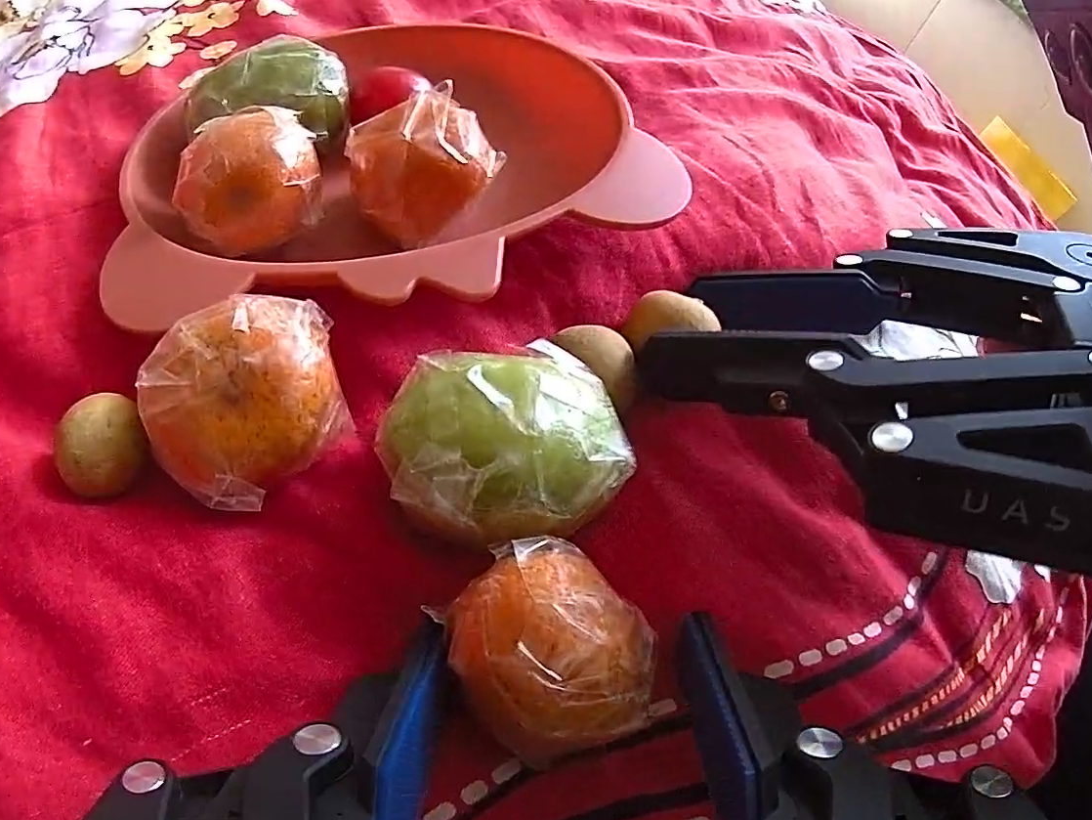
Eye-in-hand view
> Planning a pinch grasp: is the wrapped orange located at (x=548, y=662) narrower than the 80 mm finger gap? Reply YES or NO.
YES
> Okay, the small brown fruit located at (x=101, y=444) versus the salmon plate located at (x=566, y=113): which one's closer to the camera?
the small brown fruit
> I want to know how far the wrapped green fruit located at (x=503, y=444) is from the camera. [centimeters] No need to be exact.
11 cm
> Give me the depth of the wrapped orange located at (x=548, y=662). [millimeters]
93 mm
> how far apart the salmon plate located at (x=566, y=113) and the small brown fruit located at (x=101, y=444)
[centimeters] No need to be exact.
17 cm
